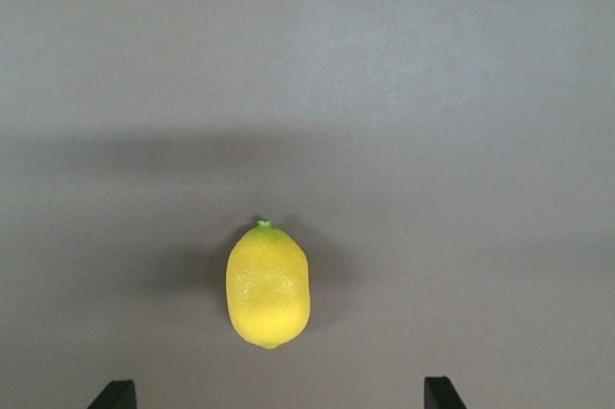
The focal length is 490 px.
What does the lemon measure across? No need to be exact. Reply in plain English.
Answer: Around 56 mm, I'd say.
Depth estimate for the lemon, please. No need to be exact. Reply in plain English.
Answer: Close to 327 mm.
How long is the lemon please? No need to be exact. Reply in plain English.
Answer: I'd put the lemon at 91 mm.
